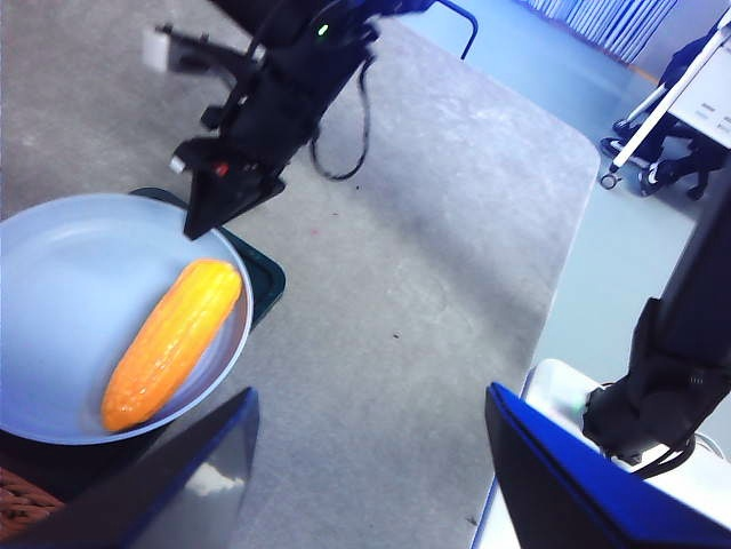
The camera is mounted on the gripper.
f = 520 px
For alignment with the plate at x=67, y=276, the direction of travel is left.
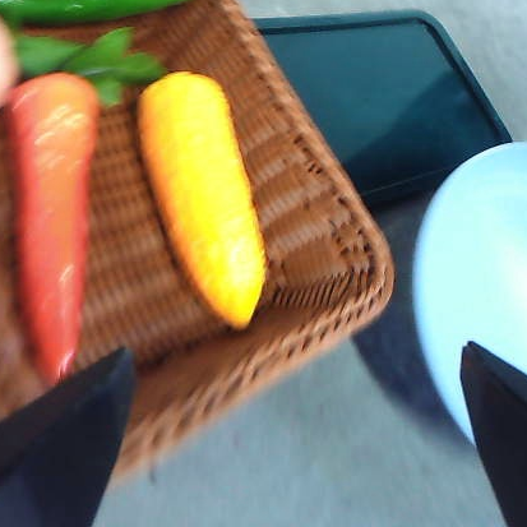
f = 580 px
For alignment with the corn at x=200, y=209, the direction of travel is left.
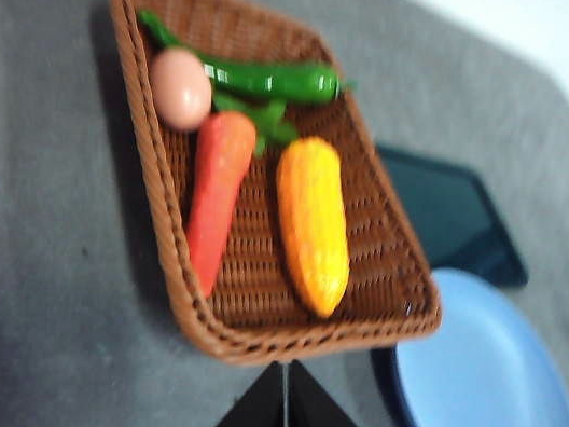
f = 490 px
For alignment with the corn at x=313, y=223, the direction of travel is right.
